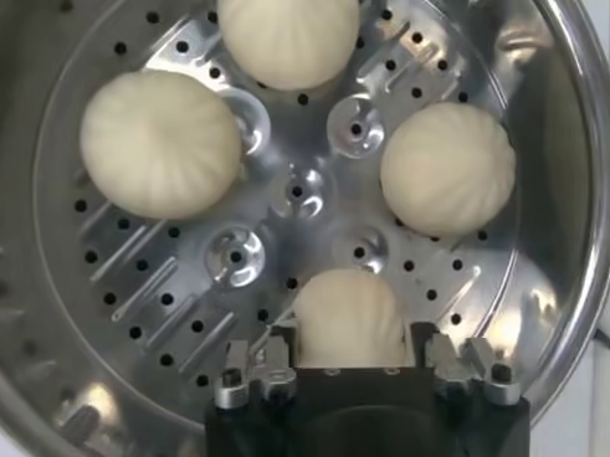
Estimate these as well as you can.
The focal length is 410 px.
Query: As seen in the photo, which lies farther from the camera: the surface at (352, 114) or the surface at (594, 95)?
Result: The surface at (352, 114), it's more distant.
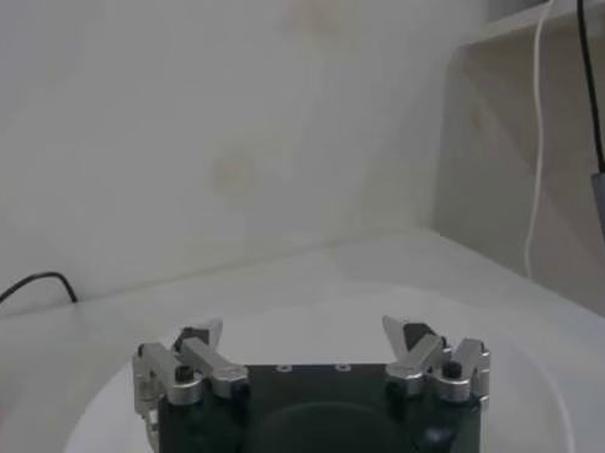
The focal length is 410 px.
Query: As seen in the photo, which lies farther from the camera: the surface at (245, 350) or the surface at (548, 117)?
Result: The surface at (548, 117), it's more distant.
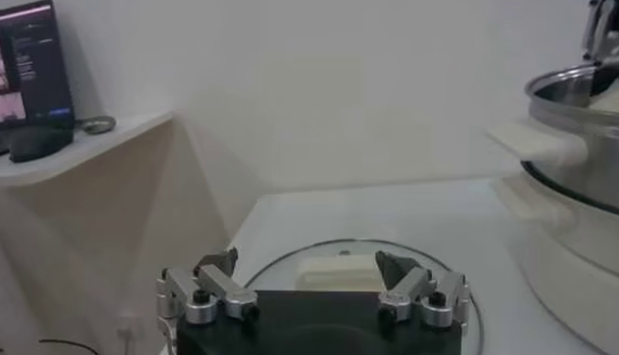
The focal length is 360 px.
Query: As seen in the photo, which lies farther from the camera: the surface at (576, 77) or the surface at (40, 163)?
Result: The surface at (40, 163), it's more distant.
